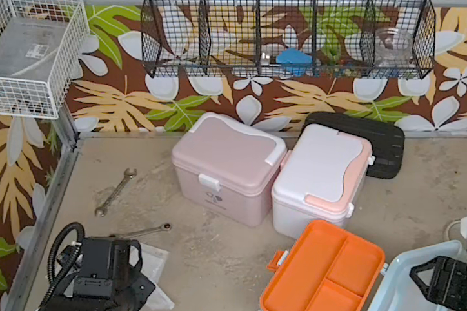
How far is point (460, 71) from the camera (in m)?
1.126
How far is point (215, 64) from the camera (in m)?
1.108
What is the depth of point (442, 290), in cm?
63.5
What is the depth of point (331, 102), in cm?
119.9
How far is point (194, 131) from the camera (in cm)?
103.0
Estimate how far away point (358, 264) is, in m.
0.868
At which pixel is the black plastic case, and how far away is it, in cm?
(386, 140), 115.2 cm
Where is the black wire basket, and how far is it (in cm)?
(382, 24), 98.9 cm
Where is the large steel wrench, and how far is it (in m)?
(100, 211), 1.085 m
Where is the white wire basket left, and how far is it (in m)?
(19, 55), 0.871 m
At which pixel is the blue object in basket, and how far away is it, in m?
(296, 62), 0.960 m
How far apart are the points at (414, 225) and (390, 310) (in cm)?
32.5
